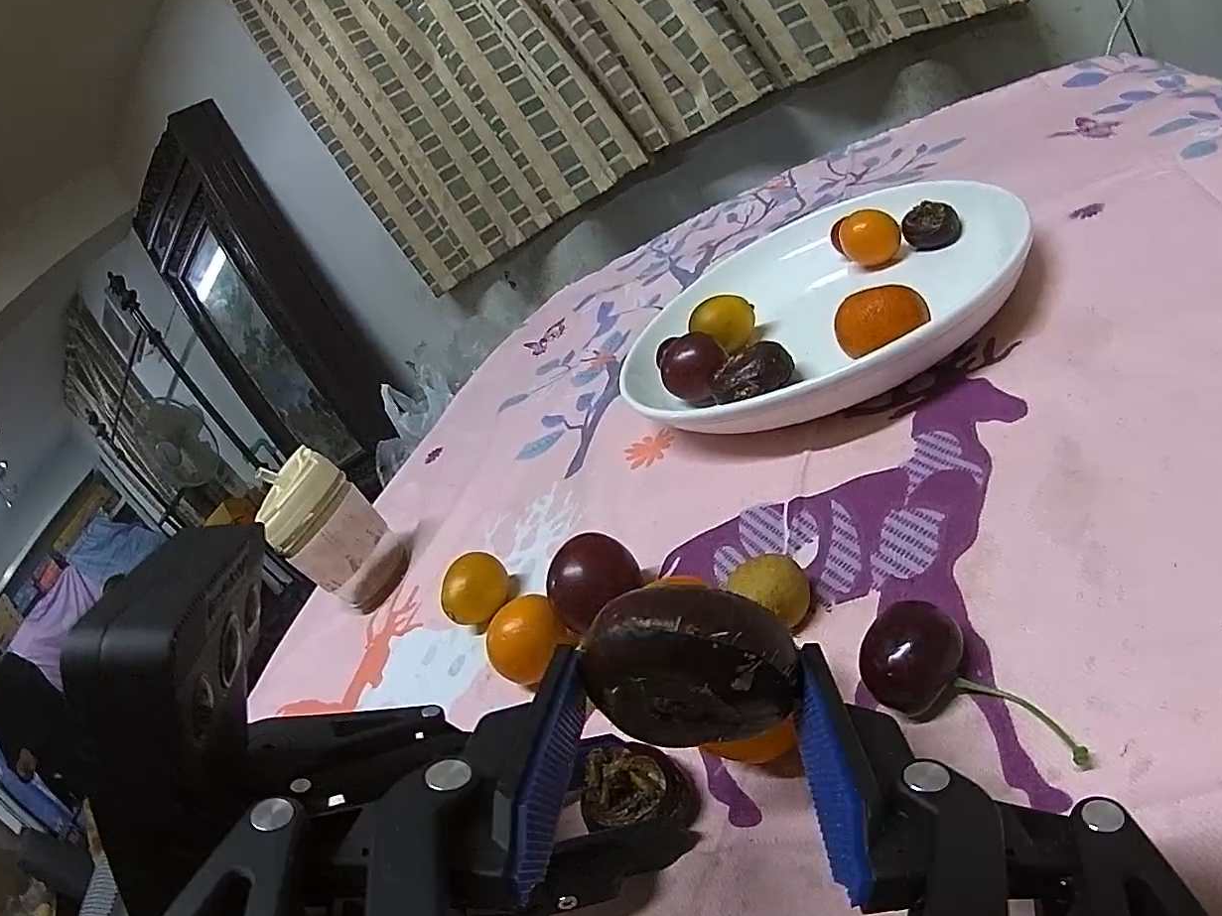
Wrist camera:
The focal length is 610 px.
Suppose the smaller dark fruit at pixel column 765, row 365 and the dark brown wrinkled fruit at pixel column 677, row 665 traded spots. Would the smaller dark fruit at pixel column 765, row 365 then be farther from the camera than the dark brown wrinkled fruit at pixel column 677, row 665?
No

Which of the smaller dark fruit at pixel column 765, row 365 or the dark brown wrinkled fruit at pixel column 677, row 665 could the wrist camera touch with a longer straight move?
The smaller dark fruit

